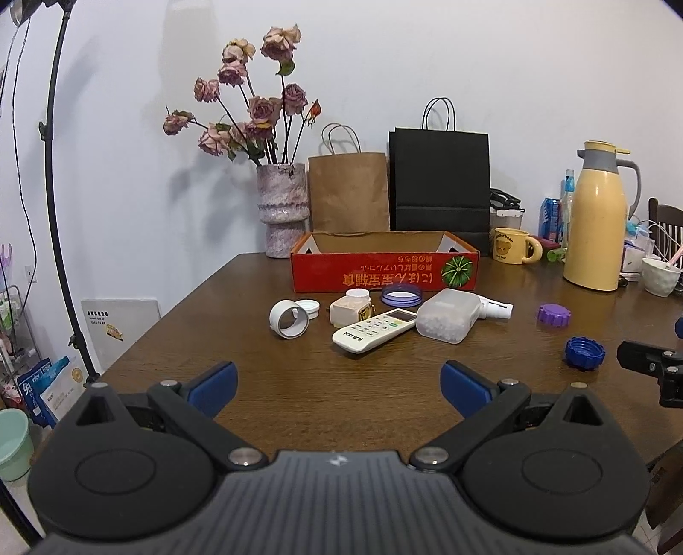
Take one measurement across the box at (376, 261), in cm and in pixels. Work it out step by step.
Physical size ≈ 32.5 cm
Endpoints: (291, 262), (478, 260)
Size in pixels = sqrt((478 - 291)^2 + (262 - 260)^2) = 187 px
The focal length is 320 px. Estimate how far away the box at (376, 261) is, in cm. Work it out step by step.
Depth = focal length * physical size / size in pixels = 320 * 32.5 / 187 = 55.6 cm
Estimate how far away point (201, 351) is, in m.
0.37
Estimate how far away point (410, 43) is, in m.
0.70
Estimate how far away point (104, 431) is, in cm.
5.5
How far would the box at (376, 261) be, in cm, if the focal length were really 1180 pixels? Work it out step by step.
Depth = focal length * physical size / size in pixels = 1180 * 32.5 / 187 = 205.1 cm
